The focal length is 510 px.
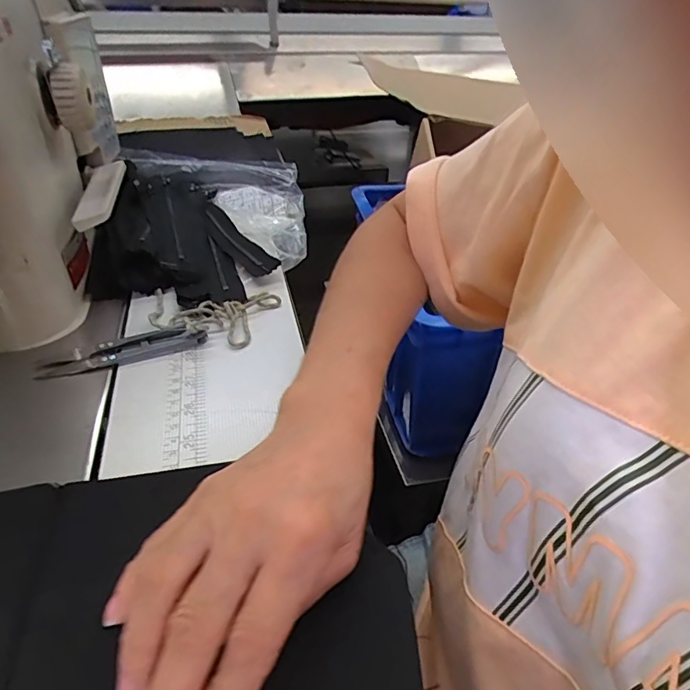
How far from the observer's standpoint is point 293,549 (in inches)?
6.93

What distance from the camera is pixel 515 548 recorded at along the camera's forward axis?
217 millimetres

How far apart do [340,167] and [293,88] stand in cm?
170.7

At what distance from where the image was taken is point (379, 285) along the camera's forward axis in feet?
1.059

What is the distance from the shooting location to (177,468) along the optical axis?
26.1 cm

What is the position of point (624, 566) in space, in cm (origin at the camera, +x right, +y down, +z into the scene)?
(9.1, 7.2, 16.5)

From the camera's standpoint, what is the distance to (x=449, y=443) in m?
0.602

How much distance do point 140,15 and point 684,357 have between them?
4.148 ft

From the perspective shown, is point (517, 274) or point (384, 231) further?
point (384, 231)

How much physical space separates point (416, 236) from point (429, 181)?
37 mm

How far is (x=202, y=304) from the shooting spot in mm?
368

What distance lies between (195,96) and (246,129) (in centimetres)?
97.5

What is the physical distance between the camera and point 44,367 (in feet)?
1.038

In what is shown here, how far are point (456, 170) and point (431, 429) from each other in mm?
339

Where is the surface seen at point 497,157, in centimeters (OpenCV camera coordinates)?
(8.7, -10.8, 29.1)

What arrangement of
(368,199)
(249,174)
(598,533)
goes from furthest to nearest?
(368,199) → (249,174) → (598,533)

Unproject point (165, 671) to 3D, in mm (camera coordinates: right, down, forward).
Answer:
(-58, 106, 164)

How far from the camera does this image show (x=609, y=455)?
0.179m

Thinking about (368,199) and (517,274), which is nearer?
(517,274)

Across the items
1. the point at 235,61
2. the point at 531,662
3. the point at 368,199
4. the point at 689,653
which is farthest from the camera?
the point at 235,61

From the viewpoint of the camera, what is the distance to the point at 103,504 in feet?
0.799

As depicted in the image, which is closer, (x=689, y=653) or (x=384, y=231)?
(x=689, y=653)

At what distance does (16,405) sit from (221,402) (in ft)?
0.412
